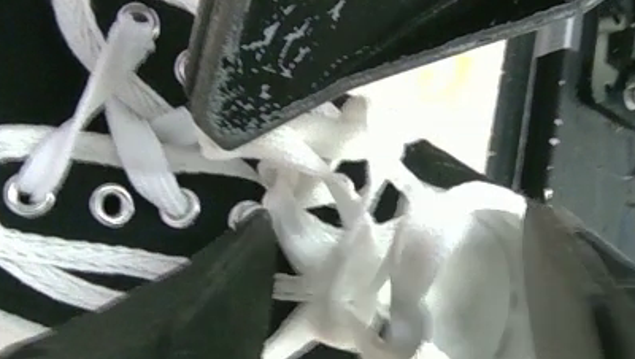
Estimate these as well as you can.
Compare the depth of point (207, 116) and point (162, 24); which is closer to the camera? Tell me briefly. Going with point (207, 116).
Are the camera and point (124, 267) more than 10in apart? Nope
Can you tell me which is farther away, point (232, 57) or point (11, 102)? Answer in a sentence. I think point (11, 102).
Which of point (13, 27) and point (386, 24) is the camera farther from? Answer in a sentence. Point (13, 27) is further away.
